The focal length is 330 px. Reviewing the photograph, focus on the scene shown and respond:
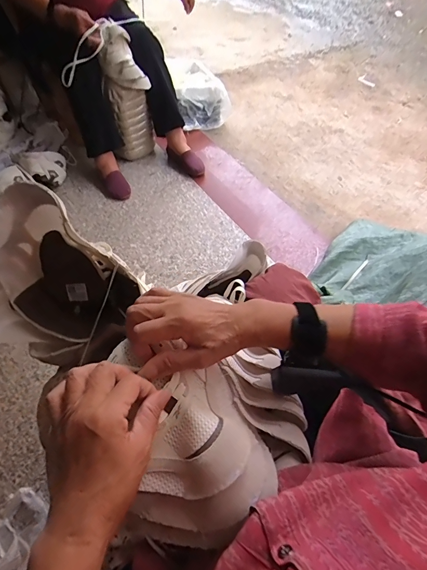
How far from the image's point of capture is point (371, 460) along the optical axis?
0.365 m

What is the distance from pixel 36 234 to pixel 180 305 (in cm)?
19.3

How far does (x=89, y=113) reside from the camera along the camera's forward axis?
1.195 meters

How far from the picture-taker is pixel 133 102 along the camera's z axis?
1225 millimetres

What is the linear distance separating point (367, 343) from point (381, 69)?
2.590 m

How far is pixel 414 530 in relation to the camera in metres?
0.217

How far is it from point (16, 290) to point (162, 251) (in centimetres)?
70.8

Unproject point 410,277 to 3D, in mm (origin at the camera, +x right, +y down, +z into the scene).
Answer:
(508, -18, 841)

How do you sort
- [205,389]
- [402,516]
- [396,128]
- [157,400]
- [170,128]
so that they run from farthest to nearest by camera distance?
[396,128] > [170,128] > [205,389] > [157,400] > [402,516]

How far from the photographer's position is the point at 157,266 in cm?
105.8

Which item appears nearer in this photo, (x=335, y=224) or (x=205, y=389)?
(x=205, y=389)

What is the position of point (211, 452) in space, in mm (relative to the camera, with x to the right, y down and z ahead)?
(-2, 149, 290)

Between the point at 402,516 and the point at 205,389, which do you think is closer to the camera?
the point at 402,516

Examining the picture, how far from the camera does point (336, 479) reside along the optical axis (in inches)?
11.22

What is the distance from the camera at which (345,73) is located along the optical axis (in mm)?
2126

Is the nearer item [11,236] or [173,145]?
[11,236]

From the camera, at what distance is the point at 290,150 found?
1.537m

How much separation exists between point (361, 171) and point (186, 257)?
3.225ft

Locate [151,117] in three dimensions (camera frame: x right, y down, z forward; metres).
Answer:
(-0.247, -0.664, 1.297)

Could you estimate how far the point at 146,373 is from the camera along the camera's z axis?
12.45 inches

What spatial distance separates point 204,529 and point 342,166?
5.127ft

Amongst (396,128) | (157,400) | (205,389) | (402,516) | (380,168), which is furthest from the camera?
(396,128)

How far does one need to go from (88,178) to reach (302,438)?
128.0 centimetres
